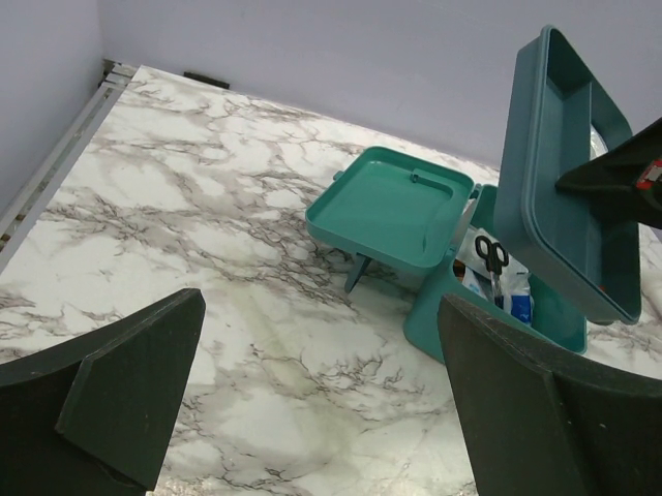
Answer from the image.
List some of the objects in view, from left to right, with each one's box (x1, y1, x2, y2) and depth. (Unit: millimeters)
teal plastic box: [306, 148, 586, 362]; 516 mm
blue white package: [462, 267, 487, 300]; 500 mm
black scissors: [475, 236, 509, 309]; 526 mm

